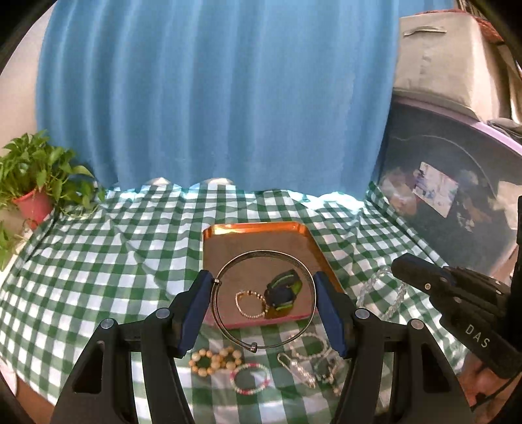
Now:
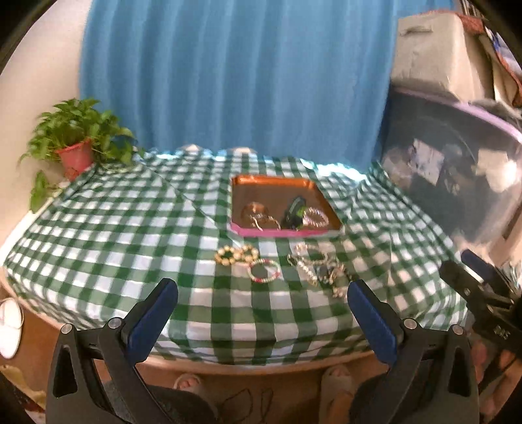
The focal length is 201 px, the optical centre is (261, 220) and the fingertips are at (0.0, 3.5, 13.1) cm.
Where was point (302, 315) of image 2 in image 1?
out of view
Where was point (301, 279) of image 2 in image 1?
[296, 382]
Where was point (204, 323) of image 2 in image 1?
out of view
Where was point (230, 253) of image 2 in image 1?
[207, 359]
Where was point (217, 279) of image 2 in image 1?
[196, 393]
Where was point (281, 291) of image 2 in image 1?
[273, 401]
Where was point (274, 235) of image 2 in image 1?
[260, 325]
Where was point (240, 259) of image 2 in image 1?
[220, 367]
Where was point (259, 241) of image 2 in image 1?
[241, 334]
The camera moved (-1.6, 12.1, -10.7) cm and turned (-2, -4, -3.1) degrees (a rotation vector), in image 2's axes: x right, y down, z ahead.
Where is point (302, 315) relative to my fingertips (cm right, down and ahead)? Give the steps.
Same point in image 1: out of view, so can't triangulate
Estimated depth ≈ 26.1 cm
Right of the camera ≈ 5.9 cm
Down from the camera ≈ 13.7 cm
From the fingertips = (right, down, depth) - fingertips = (5.9, 13.7, 26.1) - (0.0, 3.5, 13.1) = (5.9, 10.2, 13.0) cm
If I closed now, would that point be between the fingertips? no
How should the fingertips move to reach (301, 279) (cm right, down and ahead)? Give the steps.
Same point in image 1: (296, 382)
Lens distortion: too large to triangulate
Estimated depth ≈ 31.8 cm
Right of the camera ≈ 6.7 cm
Down from the camera ≈ 9.7 cm
From the fingertips = (right, down, depth) - fingertips = (6.7, 9.7, 31.8) - (0.0, 3.5, 13.1) = (6.7, 6.2, 18.7) cm
If I closed now, would that point be between the fingertips? no
